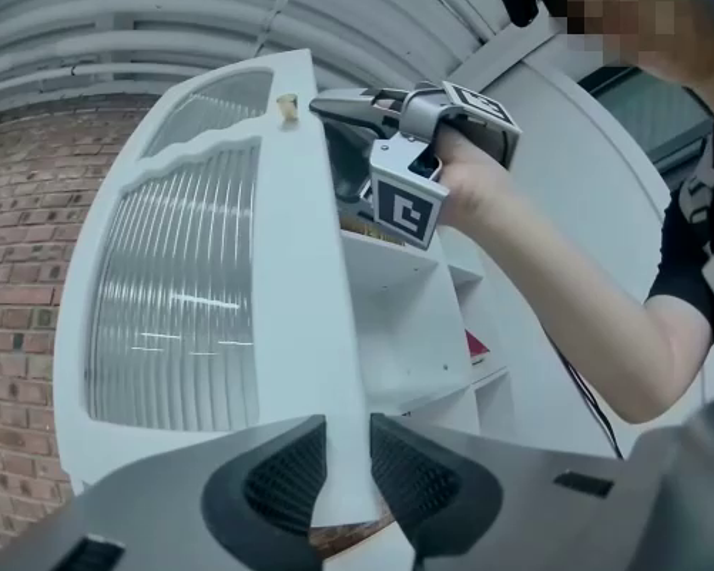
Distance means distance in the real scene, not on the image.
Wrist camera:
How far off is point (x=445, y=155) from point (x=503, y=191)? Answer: About 5.0 centimeters
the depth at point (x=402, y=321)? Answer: About 64.0 centimeters
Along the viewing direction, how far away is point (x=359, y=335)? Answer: About 60.6 centimeters
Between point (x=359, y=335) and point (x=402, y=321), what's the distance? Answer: About 13.9 centimeters
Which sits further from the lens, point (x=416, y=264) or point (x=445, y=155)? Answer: Point (x=416, y=264)
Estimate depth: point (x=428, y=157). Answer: About 14.3 centimeters
